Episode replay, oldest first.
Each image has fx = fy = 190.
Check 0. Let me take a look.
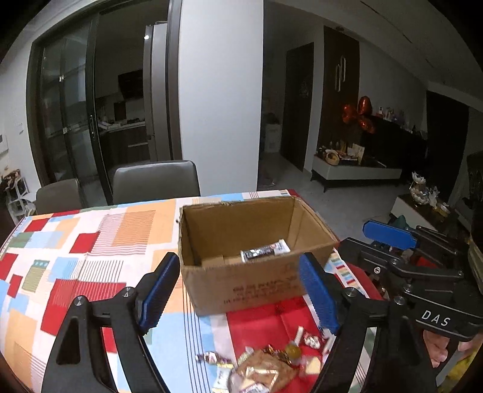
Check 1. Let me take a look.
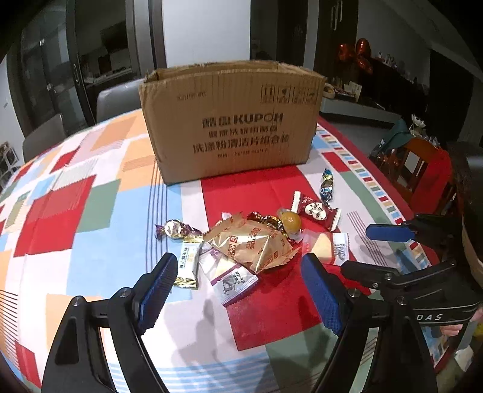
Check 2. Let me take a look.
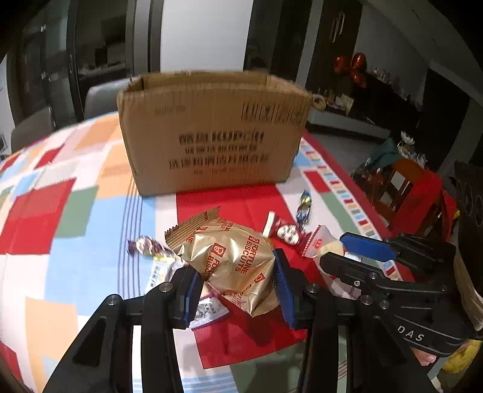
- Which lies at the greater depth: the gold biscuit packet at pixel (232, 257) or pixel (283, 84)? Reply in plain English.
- Looks like pixel (283, 84).
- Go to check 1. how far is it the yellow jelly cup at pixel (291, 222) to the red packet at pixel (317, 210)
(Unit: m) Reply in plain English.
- approx 0.04 m
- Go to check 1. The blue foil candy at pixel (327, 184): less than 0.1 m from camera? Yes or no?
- no
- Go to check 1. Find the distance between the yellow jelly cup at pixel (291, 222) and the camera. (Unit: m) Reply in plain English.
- Close to 0.20 m.
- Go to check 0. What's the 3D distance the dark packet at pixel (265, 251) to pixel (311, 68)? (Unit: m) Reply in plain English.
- Roughly 2.80 m in a straight line.
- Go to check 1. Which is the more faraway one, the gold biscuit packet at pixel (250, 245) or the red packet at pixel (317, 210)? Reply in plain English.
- Probably the red packet.
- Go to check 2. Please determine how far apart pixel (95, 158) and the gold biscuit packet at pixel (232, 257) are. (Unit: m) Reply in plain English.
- Estimated: 0.39 m.
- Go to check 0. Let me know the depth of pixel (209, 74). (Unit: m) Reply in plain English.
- Somewhere near 1.07 m.
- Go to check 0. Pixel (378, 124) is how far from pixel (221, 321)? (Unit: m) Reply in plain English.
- Just about 3.22 m.
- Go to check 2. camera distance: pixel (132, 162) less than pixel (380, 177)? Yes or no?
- yes
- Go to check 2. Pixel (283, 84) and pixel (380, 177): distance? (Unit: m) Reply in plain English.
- It's about 0.43 m.
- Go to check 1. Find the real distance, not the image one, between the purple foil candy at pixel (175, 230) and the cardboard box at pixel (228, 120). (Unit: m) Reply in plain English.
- They're about 0.14 m apart.
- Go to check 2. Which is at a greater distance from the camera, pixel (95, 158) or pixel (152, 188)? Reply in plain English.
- pixel (95, 158)
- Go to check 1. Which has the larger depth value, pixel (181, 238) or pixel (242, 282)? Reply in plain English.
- Pixel (181, 238).
